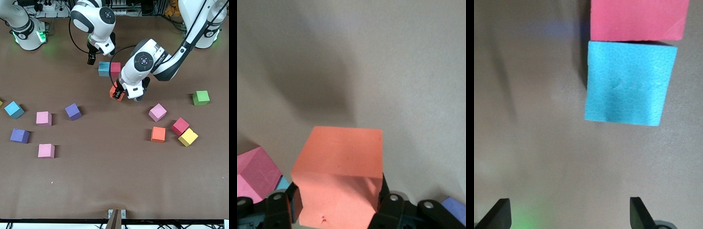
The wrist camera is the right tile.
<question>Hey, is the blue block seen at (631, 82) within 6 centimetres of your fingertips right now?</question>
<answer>No.</answer>
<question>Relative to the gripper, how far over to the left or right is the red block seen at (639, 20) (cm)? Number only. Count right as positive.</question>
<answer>+4.5</answer>
